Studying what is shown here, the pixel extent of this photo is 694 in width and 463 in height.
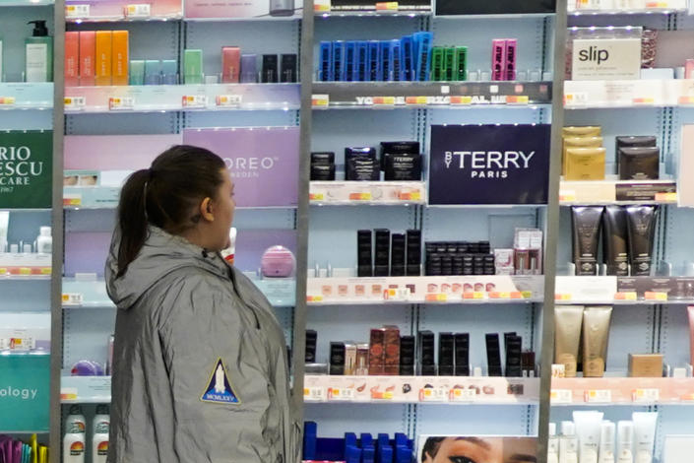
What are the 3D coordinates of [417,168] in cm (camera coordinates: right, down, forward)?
(28, -24, 455)

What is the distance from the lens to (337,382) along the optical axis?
452cm

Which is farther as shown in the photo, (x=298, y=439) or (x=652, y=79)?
(x=652, y=79)

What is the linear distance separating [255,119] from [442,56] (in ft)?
2.81

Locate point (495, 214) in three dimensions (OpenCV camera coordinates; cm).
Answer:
(62, -7, 487)

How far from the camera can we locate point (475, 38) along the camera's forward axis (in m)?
4.88

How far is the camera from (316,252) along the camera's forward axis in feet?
16.1

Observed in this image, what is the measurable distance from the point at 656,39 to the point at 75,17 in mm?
2287

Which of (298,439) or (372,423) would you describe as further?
(372,423)

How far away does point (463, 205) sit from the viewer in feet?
15.0

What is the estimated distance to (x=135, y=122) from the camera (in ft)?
15.9

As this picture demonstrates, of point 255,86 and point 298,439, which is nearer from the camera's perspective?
point 298,439

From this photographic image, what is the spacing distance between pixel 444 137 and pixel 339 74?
0.48m

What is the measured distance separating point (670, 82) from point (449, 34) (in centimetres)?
92

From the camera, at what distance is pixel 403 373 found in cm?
460

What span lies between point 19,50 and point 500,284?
2217mm

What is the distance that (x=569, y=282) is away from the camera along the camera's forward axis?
455 centimetres

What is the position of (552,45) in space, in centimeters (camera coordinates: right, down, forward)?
(78, -70, 445)

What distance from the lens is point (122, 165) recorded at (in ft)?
15.2

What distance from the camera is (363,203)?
14.6ft

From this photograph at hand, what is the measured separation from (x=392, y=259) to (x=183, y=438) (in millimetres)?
2161
